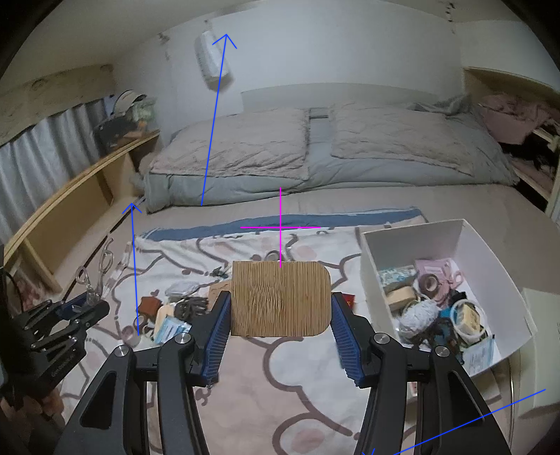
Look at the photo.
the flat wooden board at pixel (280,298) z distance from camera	11 centimetres.
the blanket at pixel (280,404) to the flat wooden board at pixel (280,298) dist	27 centimetres.
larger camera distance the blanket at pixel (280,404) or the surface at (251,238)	The surface at (251,238).
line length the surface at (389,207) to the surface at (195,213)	71 centimetres.
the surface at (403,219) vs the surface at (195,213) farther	The surface at (195,213).
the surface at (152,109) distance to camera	99 centimetres.
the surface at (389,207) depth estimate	66 centimetres.
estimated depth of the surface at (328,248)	52 centimetres.
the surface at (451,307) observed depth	30 centimetres.
